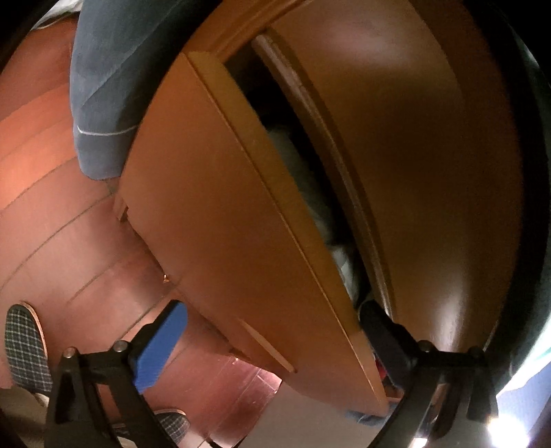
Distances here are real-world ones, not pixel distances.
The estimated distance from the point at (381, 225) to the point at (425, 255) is one inch.
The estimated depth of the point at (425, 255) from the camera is three inches.
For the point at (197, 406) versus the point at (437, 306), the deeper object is the point at (197, 406).
